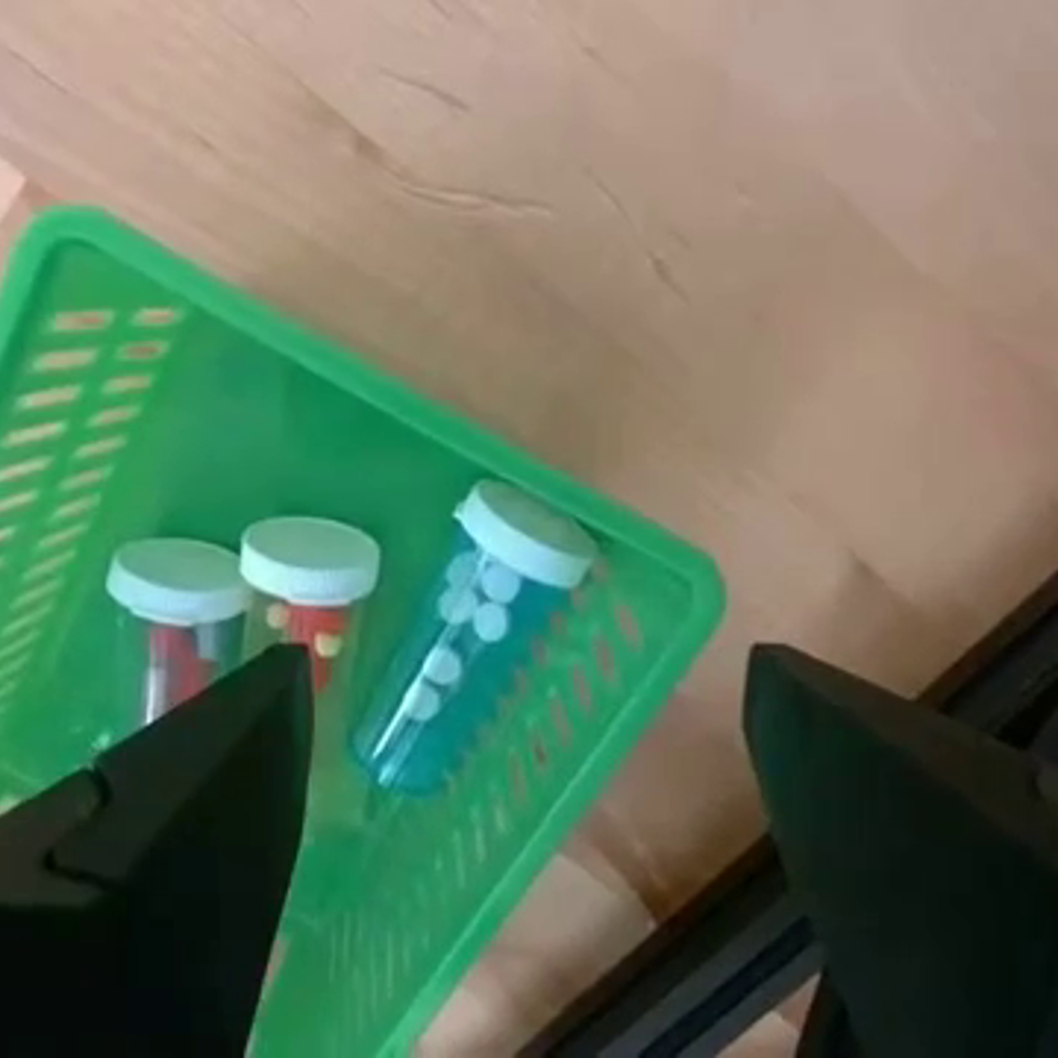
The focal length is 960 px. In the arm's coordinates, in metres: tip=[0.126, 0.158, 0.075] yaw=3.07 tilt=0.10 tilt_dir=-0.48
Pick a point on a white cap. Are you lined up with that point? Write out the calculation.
White cap: at (530, 539)
Going straight down, the gripper lands at: (546, 501)
Error right in the image ≈ -0.003 m
Error up in the image ≈ -0.004 m
Image right, in the arm's axes = (cos(yaw), sin(yaw)) = (cos(3.07), sin(3.07)) = (-0.997, 0.072)
Image up, in the arm's axes = (-sin(yaw), cos(yaw)) = (-0.072, -0.997)
Move = error right × image right + error up × image up = -0.003 × (-0.997, 0.072) + (-0.004) × (-0.072, -0.997) = (0.003, 0.004) m
Goal = tip + move = (0.126, 0.158) + (0.003, 0.004) = (0.129, 0.162) m
Distance to move = √(0.003² + 0.004²) = 0.005 m
Lined up (within 0.02 m)? 0.005 < 0.02, so yes
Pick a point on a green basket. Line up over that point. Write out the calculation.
Green basket: at (166, 415)
Going straight down, the gripper lands at: (546, 501)
Error right in the image ≈ -0.076 m
Error up in the image ≈ 0.013 m
Image right, in the arm's axes = (cos(yaw), sin(yaw)) = (cos(3.07), sin(3.07)) = (-0.997, 0.072)
Image up, in the arm's axes = (-sin(yaw), cos(yaw)) = (-0.072, -0.997)
Move = error right × image right + error up × image up = -0.076 × (-0.997, 0.072) + 0.013 × (-0.072, -0.997) = (0.075, -0.018) m
Goal = tip + move = (0.126, 0.158) + (0.075, -0.018) = (0.201, 0.140) m
Distance to move = √(0.075² + (-0.018)²) = 0.077 m
Lined up before moving (within 0.02 m)? 0.077 ≥ 0.02, so no
